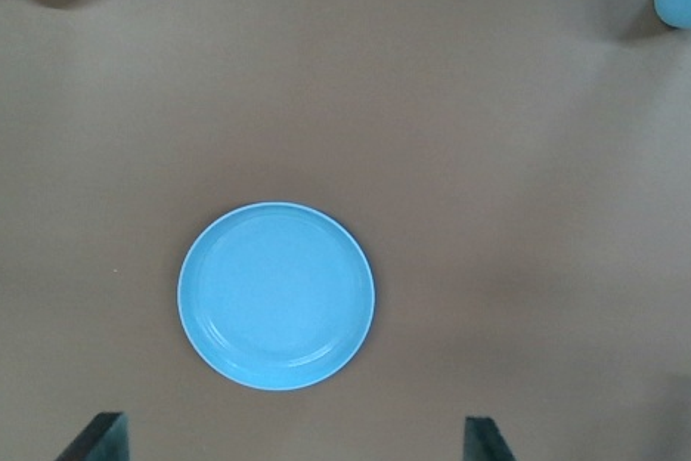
[INFO] sensor-to-blue plate at (273, 282) distance (cm): 60
[INFO] width (the blue plate at (273, 282)) (cm): 20
